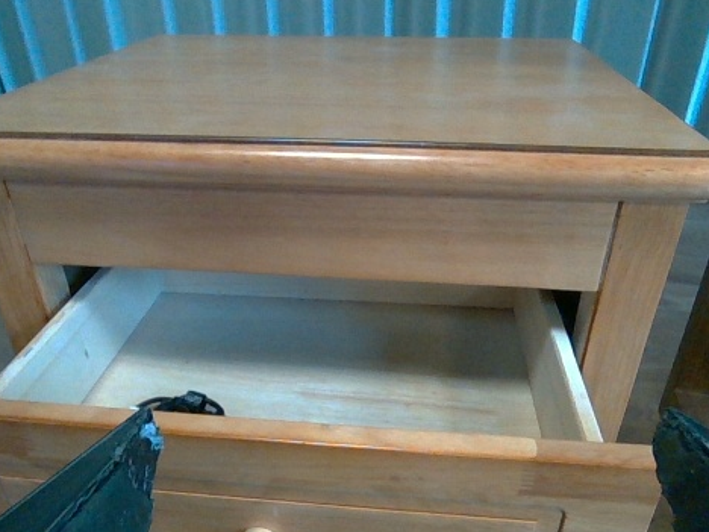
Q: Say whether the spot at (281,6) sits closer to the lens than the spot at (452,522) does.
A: No.
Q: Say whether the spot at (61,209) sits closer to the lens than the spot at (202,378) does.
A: Yes.
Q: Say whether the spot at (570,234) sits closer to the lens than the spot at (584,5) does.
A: Yes.
